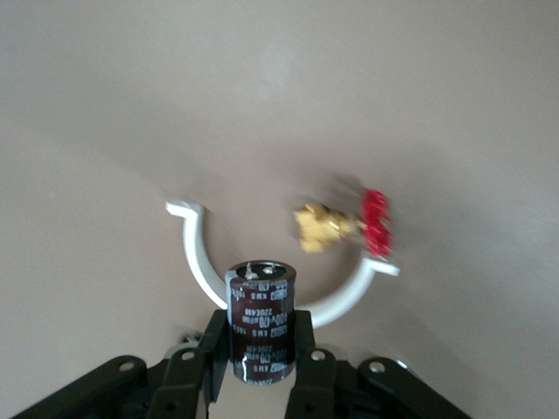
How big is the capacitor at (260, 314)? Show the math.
Physical span ≈ 5.2 cm
Edge pixels: (260, 260), (260, 385)
Span in pixels = 385 − 260 = 125 px
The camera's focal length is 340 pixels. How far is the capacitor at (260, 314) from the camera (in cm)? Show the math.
Depth = focal length × physical span ÷ span in pixels = 340 × 5.2 ÷ 125 = 14.1 cm
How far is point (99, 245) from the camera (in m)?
0.34
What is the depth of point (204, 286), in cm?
30.2
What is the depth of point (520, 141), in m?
0.26
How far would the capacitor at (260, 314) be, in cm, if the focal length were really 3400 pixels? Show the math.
Depth = focal length × physical span ÷ span in pixels = 3400 × 5.2 ÷ 125 = 141.4 cm
